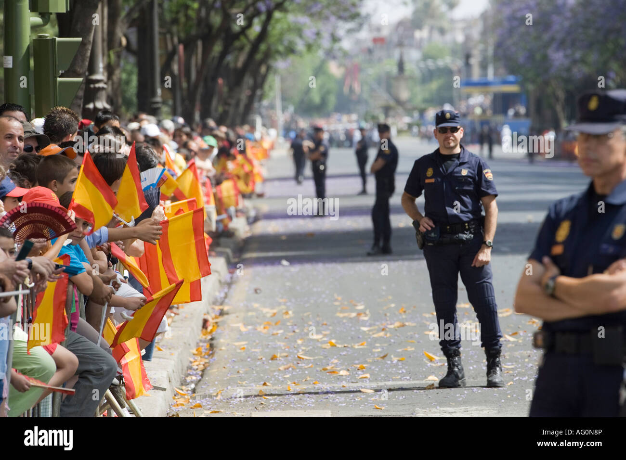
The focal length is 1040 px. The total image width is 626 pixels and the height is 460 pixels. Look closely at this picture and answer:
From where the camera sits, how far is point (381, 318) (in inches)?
425

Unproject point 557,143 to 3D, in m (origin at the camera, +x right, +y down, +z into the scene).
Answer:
(12.60, -4.46, 53.75)

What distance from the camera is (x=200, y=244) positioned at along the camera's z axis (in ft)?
25.5

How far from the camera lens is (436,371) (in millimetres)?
8250

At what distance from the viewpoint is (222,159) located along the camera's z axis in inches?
816

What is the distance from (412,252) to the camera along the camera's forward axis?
16.0 metres

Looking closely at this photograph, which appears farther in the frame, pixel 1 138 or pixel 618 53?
pixel 618 53

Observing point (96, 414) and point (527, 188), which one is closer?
point (96, 414)

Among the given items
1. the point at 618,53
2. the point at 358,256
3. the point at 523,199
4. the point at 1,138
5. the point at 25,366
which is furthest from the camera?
the point at 618,53

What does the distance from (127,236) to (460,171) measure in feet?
8.26

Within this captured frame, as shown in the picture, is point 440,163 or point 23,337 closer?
point 23,337

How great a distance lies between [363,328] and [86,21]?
421 centimetres

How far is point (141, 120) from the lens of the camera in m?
13.0

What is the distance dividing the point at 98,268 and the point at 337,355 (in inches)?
126

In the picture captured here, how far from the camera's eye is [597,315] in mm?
3990

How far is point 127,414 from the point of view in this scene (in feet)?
21.1

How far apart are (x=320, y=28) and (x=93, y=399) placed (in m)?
33.3

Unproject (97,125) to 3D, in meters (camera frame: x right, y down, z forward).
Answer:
(-2.04, -0.99, 9.88)

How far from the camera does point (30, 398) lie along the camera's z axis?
16.7 feet

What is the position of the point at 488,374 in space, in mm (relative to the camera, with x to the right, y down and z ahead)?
(1267, 1048, 7551)

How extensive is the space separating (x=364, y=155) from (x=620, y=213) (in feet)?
83.2

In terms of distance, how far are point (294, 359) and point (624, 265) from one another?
17.8 feet

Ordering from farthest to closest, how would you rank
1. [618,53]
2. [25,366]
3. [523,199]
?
1. [618,53]
2. [523,199]
3. [25,366]
